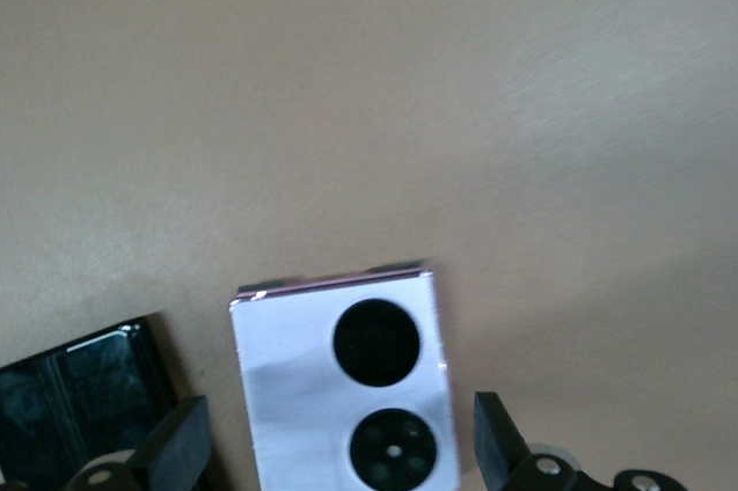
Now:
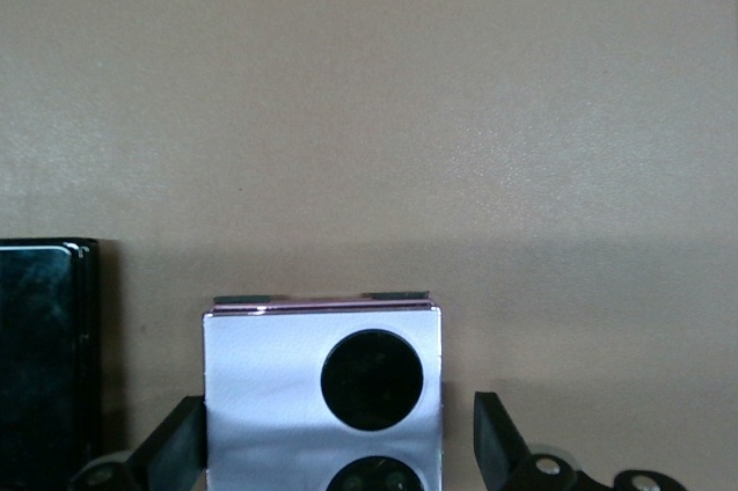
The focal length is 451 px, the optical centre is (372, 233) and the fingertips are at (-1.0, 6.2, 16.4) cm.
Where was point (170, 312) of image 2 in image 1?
[217, 354]
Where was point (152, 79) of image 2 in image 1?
[139, 176]
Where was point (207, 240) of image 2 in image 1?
[225, 288]
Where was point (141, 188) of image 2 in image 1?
[162, 264]
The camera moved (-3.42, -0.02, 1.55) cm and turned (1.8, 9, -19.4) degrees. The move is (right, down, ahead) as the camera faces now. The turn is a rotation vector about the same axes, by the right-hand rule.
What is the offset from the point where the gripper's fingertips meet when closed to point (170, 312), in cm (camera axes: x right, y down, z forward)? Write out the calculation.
In image 1: (217, 354)
Lens distortion: small
With the camera's turn undone = (217, 354) rotated by (-1.8, -9, 19.4) degrees = (94, 303)
Parallax in x = 94 - 170 = -76 px
Pixels from centre = 94 - 372 = -278 px
Depth = (focal length * move right - pixels from centre * move ahead) / parallax = (451 * (-3.42) - (-278) * 1.55) / (-76) = (-1542.42 - (-430.9)) / (-76) = -1111.52 / (-76) = 14.6 cm
Right of the camera = (x - centre x) * depth / focal length = (170 - 372) * 14.6 / 451 = -6.5 cm
Down from the camera = (y - centre y) * depth / focal length = (312 - 233) * 14.6 / 451 = 2.6 cm
Offset = (right, down, depth) - fingertips = (-6.5, 2.6, 14.6) - (-1.0, 6.2, 16.4) = (-5.5, -3.6, -1.8) cm
Between the fingers? no
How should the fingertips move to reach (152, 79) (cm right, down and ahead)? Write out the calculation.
In image 1: (139, 176)
Lens distortion: small
With the camera's turn undone = (139, 176) rotated by (-1.8, -9, 19.4) degrees = (78, 92)
Parallax in x = 78 - 152 = -74 px
Pixels from centre = 78 - 372 = -294 px
Depth = (focal length * move right - pixels from centre * move ahead) / parallax = (451 * (-3.42) - (-294) * 1.55) / (-74) = (-1542.42 - (-455.7)) / (-74) = -1086.72 / (-74) = 14.7 cm
Right of the camera = (x - centre x) * depth / focal length = (152 - 372) * 14.7 / 451 = -7.2 cm
Down from the camera = (y - centre y) * depth / focal length = (79 - 233) * 14.7 / 451 = -5.0 cm
Offset = (right, down, depth) - fingertips = (-7.2, -5.0, 14.7) - (-1.0, 6.2, 16.4) = (-6.2, -11.2, -1.7) cm
Between the fingers? no
